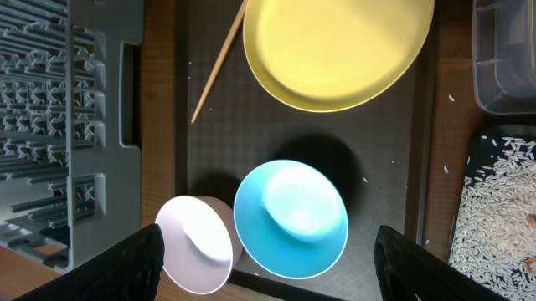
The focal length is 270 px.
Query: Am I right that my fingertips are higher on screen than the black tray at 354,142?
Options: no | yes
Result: no
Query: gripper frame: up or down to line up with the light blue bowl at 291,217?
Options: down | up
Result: down
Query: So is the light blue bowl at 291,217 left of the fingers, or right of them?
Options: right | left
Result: right
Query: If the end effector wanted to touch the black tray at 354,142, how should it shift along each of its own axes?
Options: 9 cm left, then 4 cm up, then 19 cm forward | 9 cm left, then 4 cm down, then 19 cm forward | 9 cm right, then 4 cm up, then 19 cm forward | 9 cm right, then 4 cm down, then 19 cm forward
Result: 9 cm right, then 4 cm down, then 19 cm forward
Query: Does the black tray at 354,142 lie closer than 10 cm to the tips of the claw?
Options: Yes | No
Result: No
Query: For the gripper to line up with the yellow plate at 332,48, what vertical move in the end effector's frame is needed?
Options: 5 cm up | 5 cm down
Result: 5 cm up
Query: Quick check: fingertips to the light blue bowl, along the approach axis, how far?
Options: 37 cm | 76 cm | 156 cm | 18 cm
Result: 18 cm
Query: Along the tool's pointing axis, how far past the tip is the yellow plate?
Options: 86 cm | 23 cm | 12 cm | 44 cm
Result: 23 cm
